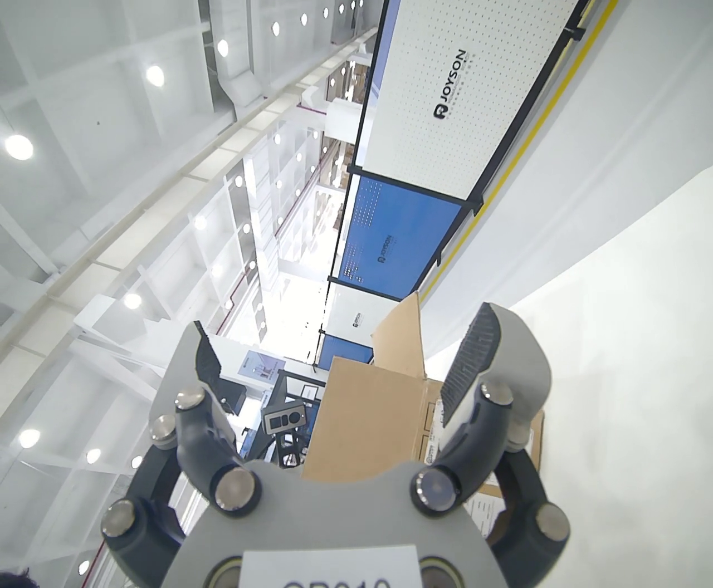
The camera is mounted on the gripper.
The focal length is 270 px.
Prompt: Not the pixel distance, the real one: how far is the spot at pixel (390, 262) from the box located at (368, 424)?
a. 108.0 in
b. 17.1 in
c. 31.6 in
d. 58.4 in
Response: a

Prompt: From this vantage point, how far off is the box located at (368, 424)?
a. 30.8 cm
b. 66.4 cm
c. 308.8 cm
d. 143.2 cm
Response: a

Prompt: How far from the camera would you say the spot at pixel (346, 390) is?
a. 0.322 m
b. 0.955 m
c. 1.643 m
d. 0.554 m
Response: a

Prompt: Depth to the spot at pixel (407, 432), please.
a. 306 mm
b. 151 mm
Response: a

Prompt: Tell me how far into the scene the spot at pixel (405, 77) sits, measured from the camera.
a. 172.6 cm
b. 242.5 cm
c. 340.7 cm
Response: a

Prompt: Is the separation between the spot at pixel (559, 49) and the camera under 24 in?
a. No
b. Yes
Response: a

